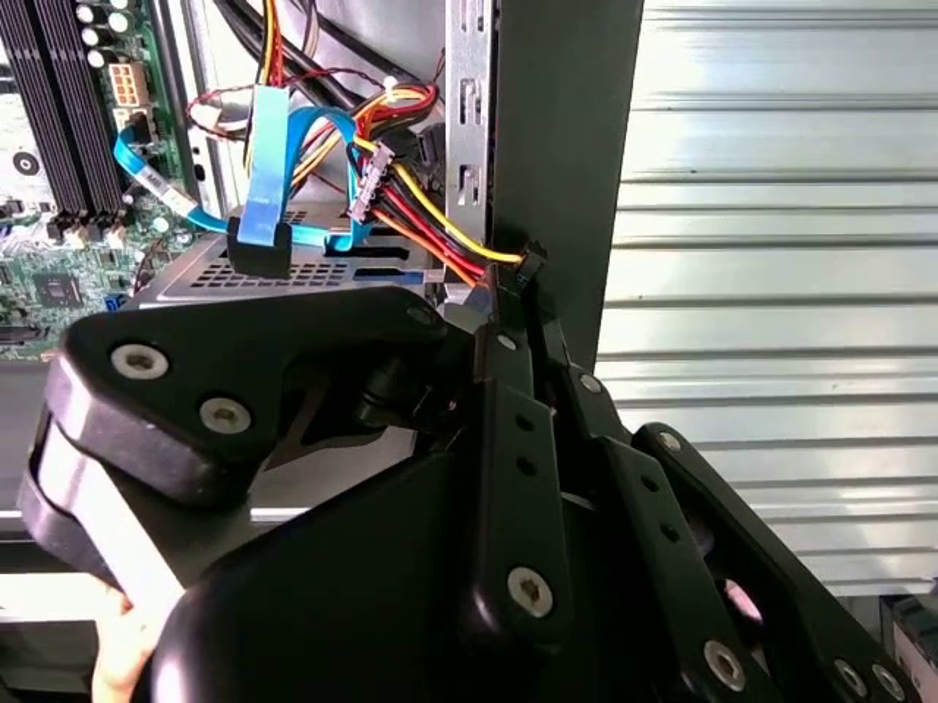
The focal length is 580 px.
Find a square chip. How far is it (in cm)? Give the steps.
Position in the image: (56, 289)
Opposite edges: (37, 291), (78, 291)
Apparent size = 78 - 37 = 41 px
Physical size ≈ 2.4 cm
Distance from the camera = focal length · physical size / apparent size = 580 · 2.4 / 41 = 34.0 cm
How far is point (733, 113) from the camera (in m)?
0.32
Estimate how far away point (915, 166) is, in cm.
33.5
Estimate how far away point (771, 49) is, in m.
0.30
